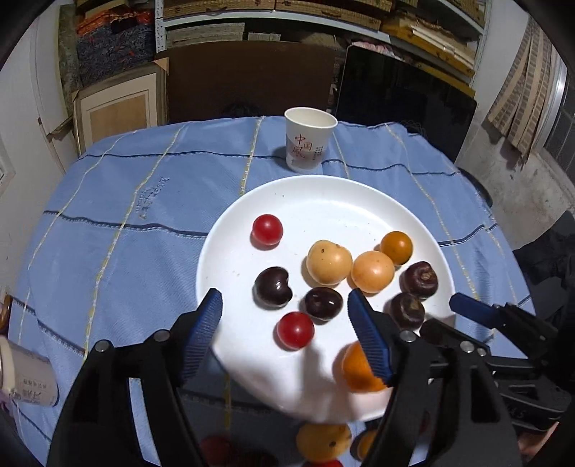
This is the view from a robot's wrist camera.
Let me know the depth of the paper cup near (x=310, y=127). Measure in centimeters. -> In this image, the depth of the paper cup near (x=310, y=127) is roughly 24.9 centimeters.
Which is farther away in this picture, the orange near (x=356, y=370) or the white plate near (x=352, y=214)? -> Comparing how far the orange near (x=356, y=370) and the white plate near (x=352, y=214) are from the camera, the farther is the white plate.
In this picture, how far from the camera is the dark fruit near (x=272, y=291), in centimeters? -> The dark fruit near (x=272, y=291) is at a depth of 17.3 centimeters.
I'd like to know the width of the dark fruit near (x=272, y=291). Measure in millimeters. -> In reality, the dark fruit near (x=272, y=291) is 29 millimeters wide.
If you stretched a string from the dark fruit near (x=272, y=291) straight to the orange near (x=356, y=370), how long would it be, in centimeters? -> The direct distance between the dark fruit near (x=272, y=291) and the orange near (x=356, y=370) works out to 9.0 centimeters.
